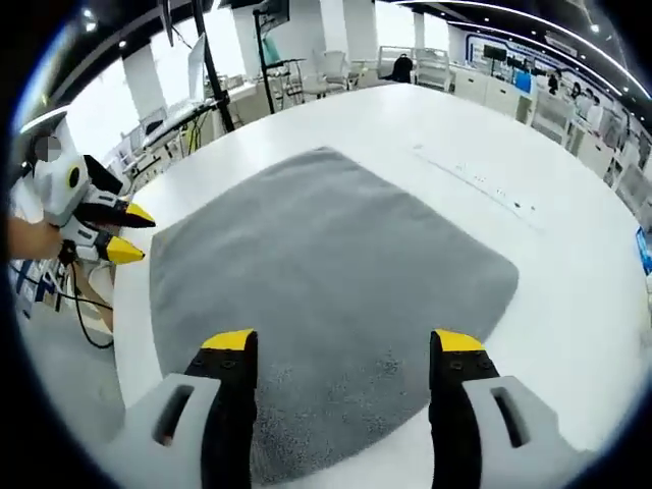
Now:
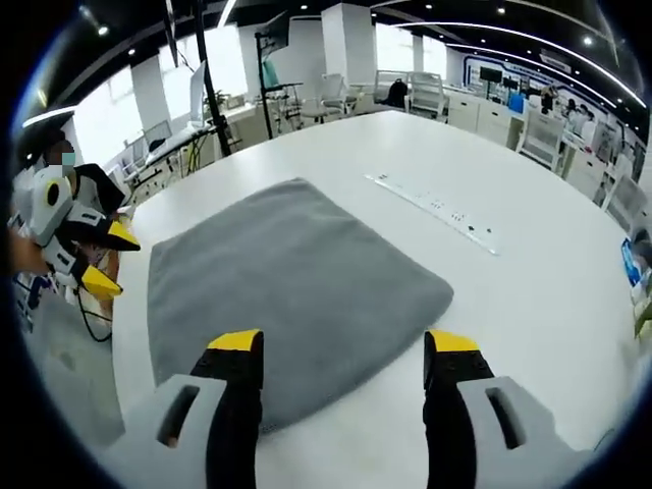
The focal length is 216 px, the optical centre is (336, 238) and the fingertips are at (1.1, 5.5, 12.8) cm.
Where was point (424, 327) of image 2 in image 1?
[495, 314]
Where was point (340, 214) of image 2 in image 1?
[383, 185]
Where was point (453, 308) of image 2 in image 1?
[519, 291]
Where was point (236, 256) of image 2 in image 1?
[257, 239]
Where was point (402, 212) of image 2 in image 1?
[448, 185]
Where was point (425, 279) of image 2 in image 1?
[491, 260]
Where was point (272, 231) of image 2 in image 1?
[300, 207]
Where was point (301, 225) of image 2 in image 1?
[335, 198]
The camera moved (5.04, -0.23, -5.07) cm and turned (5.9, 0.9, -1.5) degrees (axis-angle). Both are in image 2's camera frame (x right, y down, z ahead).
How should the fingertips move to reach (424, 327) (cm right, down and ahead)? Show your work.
In image 1: (495, 314)
Lens distortion: too large to triangulate
Depth by eye ≈ 19.1 cm
Right of the camera ≈ 8.8 cm
Down from the camera ≈ 9.0 cm
From the fingertips = (right, down, depth) − fingertips = (8.8, 9.0, 19.1) − (1.1, 5.5, 12.8) = (7.7, 3.5, 6.3) cm
Between the fingers? no
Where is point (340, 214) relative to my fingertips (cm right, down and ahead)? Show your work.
In image 1: (383, 185)
Lens distortion: small
Without the rotation = (383, 185) rotated by (-5.9, -0.9, 1.5) degrees = (380, 209)
Parallax in x = 380 − 340 = 40 px
Pixels from centre = 380 − 336 = 44 px
Depth = (focal length × move right − pixels from centre × move ahead) ÷ parallax = (216 × 5.04 − 44 × (-5.07)) ÷ 40 = (1088.64 − (-223.08)) ÷ 40 = 1311.72 ÷ 40 = 32.8 cm
Right of the camera = (x − centre x) × depth ÷ focal length = (340 − 336) × 32.8 ÷ 216 = 0.6 cm
Down from the camera = (y − centre y) × depth ÷ focal length = (214 − 238) × 32.8 ÷ 216 = -3.6 cm
From the fingertips = (right, down, depth) − fingertips = (0.6, -3.6, 32.8) − (1.1, 5.5, 12.8) = (-0.5, -9.1, 20.0) cm
Between the fingers? no
